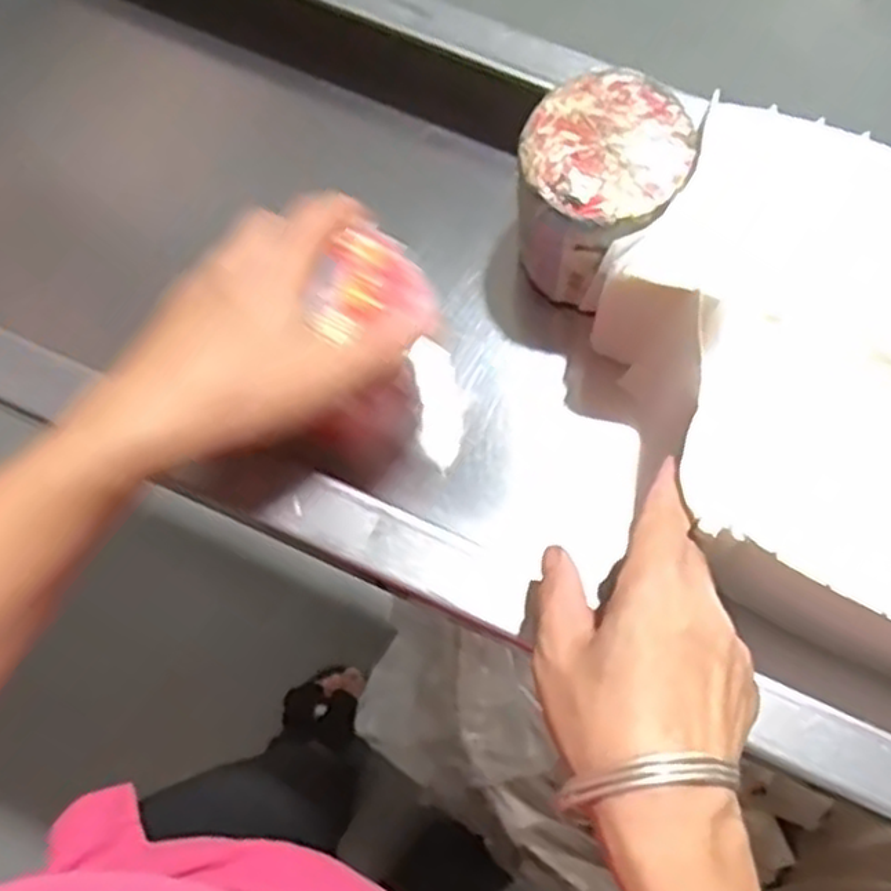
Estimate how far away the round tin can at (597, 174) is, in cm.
47.1
